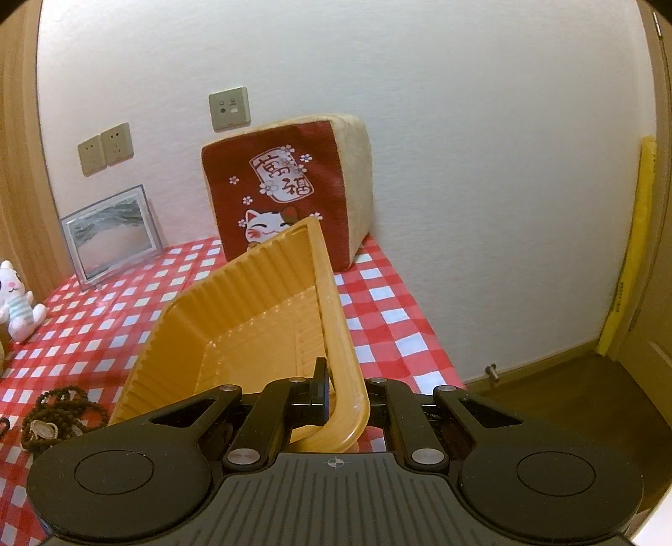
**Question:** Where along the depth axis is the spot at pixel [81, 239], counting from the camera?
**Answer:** 50.2 cm

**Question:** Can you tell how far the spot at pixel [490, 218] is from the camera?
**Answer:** 75.3 cm

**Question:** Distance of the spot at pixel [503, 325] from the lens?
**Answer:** 94.7 cm

